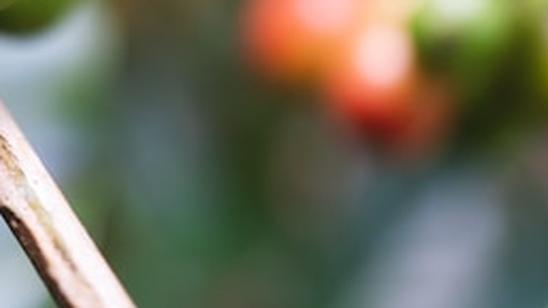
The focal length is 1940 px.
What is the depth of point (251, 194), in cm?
27.8
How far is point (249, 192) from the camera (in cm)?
27.8
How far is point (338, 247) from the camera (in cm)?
27.2
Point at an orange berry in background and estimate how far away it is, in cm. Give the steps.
Pixel: (387, 92)
Edge pixels: (347, 39), (432, 149)
Apparent size = sqrt((432 - 347)^2 + (149 - 39)^2) = 139 px
Physical size ≈ 1.4 cm
Depth = focal length * physical size / apparent size = 1940 * 1.4 / 139 = 19.5 cm
